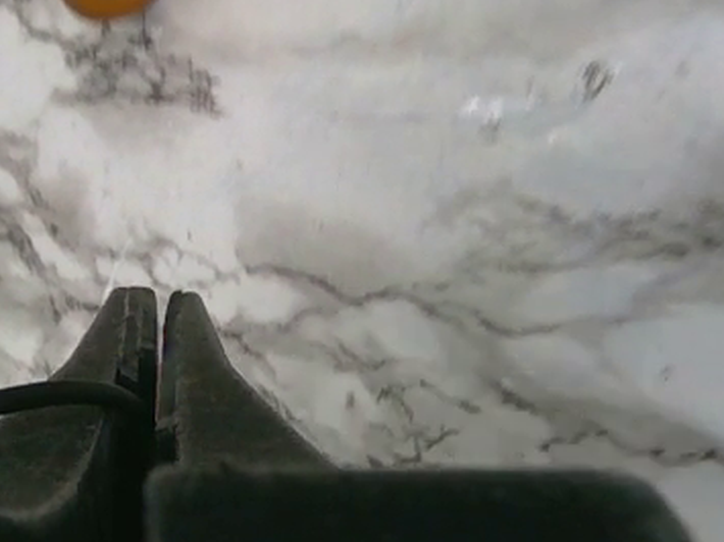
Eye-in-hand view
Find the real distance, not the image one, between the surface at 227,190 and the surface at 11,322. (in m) The distance separating the surface at 227,190 and the surface at 11,322 is roughly 0.104 metres.
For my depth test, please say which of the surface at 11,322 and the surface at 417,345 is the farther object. In terms of distance to the camera, between the surface at 11,322 and the surface at 417,345 the larger belongs to the surface at 11,322.
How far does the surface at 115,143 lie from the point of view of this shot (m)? The z-distance from the camera to the surface at 115,143 is 0.273 metres.
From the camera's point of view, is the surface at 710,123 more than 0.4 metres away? nope
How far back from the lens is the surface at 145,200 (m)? The distance between the lens and the surface at 145,200 is 0.268 metres.
